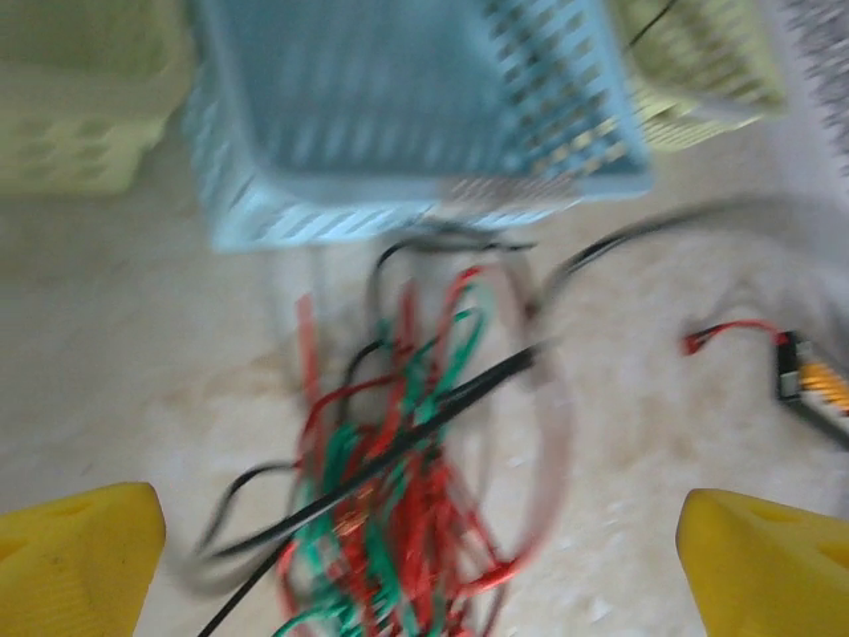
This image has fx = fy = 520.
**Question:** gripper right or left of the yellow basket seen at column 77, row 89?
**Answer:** right

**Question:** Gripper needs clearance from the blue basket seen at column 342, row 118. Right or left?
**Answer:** right

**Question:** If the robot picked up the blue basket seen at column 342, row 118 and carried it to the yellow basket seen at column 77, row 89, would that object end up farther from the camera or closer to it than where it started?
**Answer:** closer

